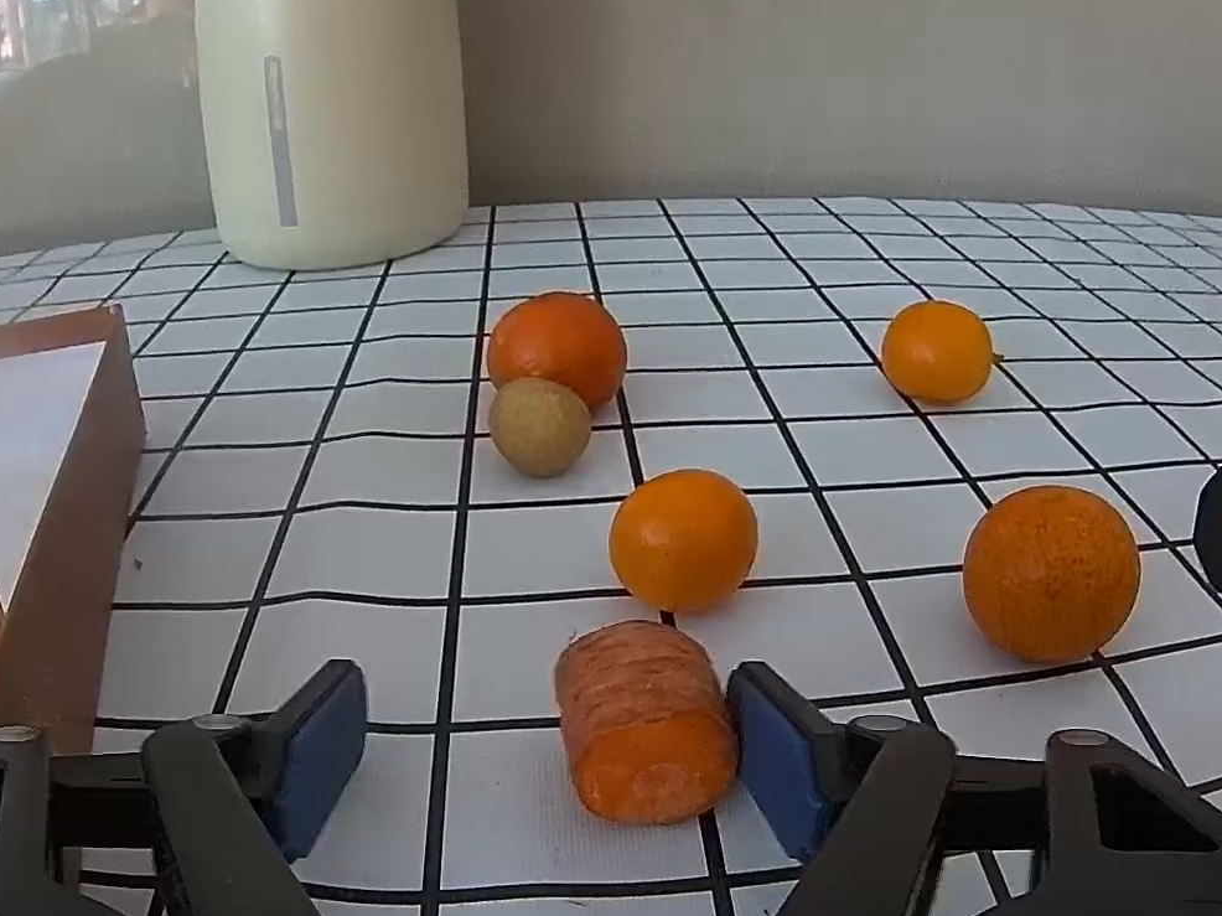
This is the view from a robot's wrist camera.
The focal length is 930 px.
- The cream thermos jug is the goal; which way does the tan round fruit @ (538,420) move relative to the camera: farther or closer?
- Farther
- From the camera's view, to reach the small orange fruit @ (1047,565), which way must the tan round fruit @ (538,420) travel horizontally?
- Right
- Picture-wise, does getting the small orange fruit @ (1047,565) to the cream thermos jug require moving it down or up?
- Up
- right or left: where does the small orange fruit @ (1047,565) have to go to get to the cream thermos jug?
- Left
